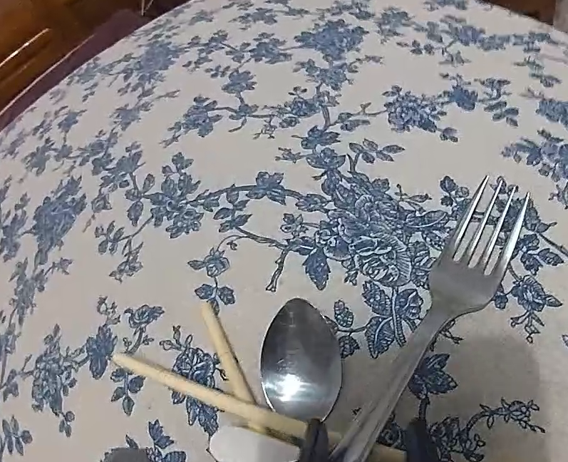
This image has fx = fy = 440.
farthest of the spot at (502,448) and the spot at (388,70)	spot at (388,70)
steel spoon pixel	(301,360)
the steel fork at (479,253) camera distance (cm)	16.2
estimated depth of the spot at (81,253) (cm)	23.5
